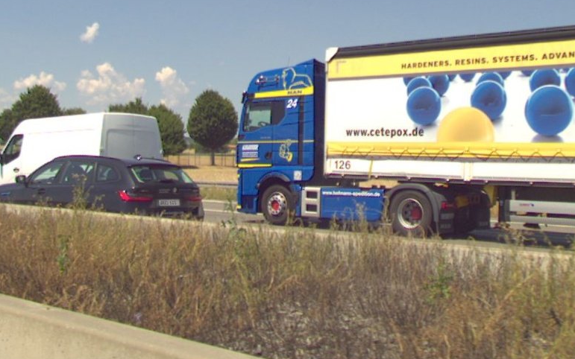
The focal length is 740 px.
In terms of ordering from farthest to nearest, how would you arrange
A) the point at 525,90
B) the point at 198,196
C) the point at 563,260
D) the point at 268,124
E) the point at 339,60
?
the point at 268,124, the point at 339,60, the point at 525,90, the point at 563,260, the point at 198,196

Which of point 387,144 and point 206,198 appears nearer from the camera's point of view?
point 206,198

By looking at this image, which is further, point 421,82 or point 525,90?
point 421,82

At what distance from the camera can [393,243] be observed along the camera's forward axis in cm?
1426

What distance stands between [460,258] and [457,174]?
3524 millimetres

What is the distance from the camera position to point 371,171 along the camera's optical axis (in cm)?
1598

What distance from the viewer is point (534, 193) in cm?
1406

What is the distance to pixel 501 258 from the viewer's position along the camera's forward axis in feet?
39.2

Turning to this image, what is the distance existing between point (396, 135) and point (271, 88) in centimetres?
369

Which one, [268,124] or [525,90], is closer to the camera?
[525,90]

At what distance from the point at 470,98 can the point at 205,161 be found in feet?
19.8

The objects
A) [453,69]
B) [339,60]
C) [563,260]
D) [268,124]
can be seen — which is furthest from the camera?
[268,124]

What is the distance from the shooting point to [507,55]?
46.1 feet

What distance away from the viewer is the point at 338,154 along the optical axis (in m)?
16.4

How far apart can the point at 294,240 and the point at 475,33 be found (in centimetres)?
522

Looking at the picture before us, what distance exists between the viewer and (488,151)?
14.2 meters

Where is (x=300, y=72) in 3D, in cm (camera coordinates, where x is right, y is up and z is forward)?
(30, 245, 1735)

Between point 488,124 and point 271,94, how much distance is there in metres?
5.45

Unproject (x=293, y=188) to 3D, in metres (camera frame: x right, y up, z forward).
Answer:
(0.14, -0.19, 16.95)

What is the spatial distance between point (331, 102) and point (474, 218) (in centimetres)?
412

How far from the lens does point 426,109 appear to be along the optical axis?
15.1 metres

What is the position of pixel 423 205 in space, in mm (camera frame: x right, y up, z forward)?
(2767, -515, 15366)

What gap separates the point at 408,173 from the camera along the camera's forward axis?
1536cm
